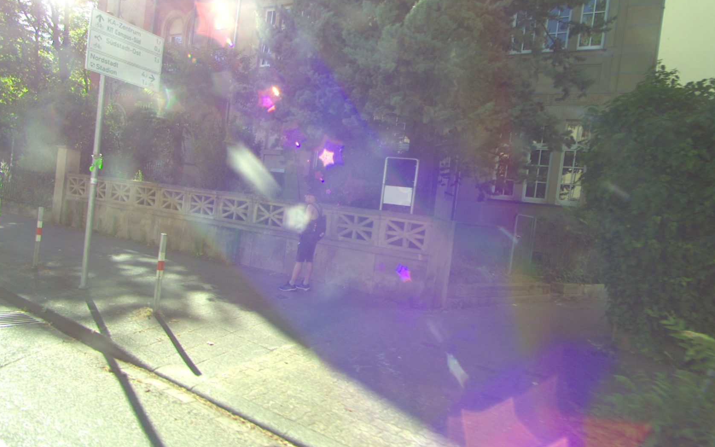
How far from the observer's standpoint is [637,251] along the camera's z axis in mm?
5140

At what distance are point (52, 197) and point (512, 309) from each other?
12.2 m

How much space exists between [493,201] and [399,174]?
12.3 feet

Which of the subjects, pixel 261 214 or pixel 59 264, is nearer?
pixel 59 264

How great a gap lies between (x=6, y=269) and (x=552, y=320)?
8.60 m

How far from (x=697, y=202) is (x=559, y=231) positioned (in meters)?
5.14

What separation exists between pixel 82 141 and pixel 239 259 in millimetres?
7463

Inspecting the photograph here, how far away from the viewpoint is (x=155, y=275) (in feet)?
22.4

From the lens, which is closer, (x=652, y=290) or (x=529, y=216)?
(x=652, y=290)

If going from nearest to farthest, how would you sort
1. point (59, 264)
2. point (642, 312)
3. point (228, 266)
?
point (642, 312), point (59, 264), point (228, 266)

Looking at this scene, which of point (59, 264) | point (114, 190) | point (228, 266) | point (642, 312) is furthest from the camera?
point (114, 190)

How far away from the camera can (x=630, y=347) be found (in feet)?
18.0

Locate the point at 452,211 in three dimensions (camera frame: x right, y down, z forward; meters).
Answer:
(2.82, -0.35, 12.58)

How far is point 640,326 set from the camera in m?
5.34

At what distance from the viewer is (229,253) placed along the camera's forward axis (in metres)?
8.34

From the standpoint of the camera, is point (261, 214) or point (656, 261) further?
point (261, 214)

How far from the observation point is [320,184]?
10.7m

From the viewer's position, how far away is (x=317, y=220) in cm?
681

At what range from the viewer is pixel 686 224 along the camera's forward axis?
4836 mm

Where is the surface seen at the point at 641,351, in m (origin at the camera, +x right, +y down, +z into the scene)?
(3.48, 1.51, 5.26)

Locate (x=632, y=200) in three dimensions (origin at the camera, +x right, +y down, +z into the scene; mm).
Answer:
(3317, -269, 5170)

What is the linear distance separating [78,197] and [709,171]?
42.0 feet

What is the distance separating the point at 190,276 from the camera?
6.96 meters
